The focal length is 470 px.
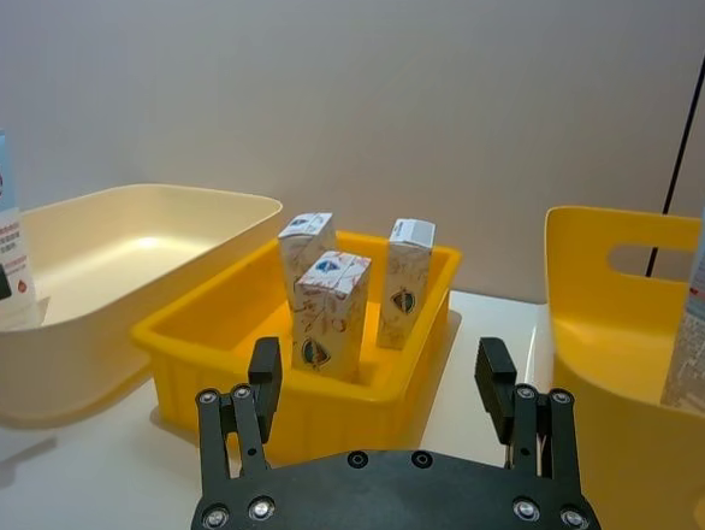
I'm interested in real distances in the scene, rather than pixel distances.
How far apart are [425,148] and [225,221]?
0.270 metres

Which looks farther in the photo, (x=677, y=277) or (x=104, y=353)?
(x=677, y=277)

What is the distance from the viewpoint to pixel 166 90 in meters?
0.576

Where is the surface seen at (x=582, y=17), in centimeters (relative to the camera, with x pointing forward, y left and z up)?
(40.3, -20.0, 21.5)

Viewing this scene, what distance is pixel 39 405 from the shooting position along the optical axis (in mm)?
312

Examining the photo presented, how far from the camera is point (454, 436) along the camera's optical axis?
32.6 cm

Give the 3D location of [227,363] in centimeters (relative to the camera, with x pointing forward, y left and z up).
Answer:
(26.9, 7.1, -5.6)

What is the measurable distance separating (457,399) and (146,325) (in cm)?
23.0

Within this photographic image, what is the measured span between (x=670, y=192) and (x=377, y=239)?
0.275m

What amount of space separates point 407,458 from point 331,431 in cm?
15.6

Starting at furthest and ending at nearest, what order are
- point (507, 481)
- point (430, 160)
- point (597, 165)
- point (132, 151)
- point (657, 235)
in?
point (132, 151) > point (430, 160) > point (597, 165) > point (657, 235) > point (507, 481)

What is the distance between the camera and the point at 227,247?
0.438 meters

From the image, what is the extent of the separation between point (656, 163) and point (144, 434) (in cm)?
47.6

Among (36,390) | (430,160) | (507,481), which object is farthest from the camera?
(430,160)

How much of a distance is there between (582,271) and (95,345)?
0.412 meters

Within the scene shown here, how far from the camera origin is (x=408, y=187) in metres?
0.514

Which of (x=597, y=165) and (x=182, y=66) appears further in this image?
(x=182, y=66)

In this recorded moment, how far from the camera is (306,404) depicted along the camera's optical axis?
0.264m

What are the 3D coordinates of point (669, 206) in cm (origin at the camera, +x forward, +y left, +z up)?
(43.4, -29.4, 5.4)

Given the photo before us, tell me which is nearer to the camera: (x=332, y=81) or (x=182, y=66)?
(x=332, y=81)

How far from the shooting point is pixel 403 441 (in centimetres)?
31.6

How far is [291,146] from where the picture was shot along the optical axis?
0.545 metres

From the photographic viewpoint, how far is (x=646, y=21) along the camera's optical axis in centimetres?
39.0
